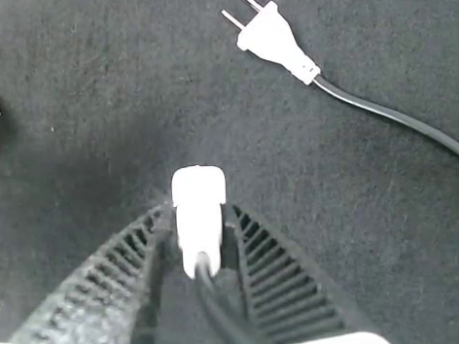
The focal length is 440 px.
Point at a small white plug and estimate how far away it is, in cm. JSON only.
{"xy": [267, 38], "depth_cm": 20.7}
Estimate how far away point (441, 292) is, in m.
0.182
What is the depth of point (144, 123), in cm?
22.0
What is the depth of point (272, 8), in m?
0.207
